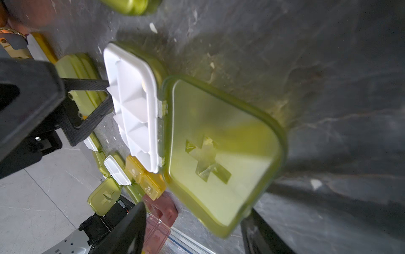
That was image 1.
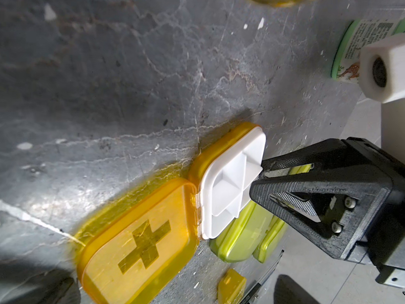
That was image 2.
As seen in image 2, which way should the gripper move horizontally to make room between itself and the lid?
right
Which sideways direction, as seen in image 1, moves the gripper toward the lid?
left
